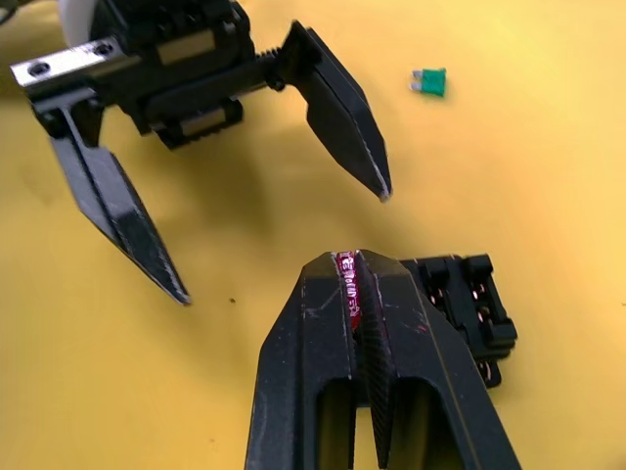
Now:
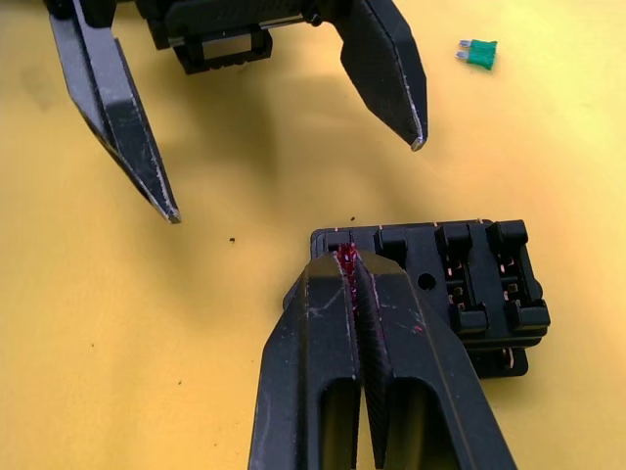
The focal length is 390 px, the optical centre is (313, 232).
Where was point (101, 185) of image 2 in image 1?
[112, 269]
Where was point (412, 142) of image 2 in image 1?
[379, 195]
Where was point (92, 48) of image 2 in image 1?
[93, 167]
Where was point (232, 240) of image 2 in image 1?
[233, 301]
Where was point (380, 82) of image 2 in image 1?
[346, 143]
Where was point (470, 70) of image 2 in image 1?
[425, 99]
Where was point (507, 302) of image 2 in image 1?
[481, 322]
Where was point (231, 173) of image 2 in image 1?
[226, 238]
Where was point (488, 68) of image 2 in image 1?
[441, 95]
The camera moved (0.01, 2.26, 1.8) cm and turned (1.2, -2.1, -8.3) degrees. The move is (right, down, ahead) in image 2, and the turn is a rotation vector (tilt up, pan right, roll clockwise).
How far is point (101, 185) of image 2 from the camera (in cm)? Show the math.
Match in image 1: (112, 269)
Lens distortion: small
Corrected for the turn = (112, 269) rotated by (-1.2, 2.1, 8.3) degrees = (126, 249)
Shift in y = 249 − 185 = 64 px
Pixels from centre = 249 − 232 = 17 px
Depth = (focal length × move down − pixels from centre × move ahead) ÷ shift = (390 × 2.26 − 17 × 1.8) ÷ 64 = (881.4 − 30.6) ÷ 64 = 850.8 ÷ 64 = 13.3 cm
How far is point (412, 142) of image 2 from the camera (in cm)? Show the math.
Match in image 1: (379, 195)
Lens distortion: small
Corrected for the turn = (379, 195) rotated by (-1.2, 2.1, 8.3) degrees = (398, 214)
Shift in y = 214 − 142 = 72 px
Pixels from centre = 214 − 232 = -18 px
Depth = (focal length × move down − pixels from centre × move ahead) ÷ shift = (390 × 2.26 − (-18) × 1.8) ÷ 72 = (881.4 − (-32.4)) ÷ 72 = 913.8 ÷ 72 = 12.7 cm
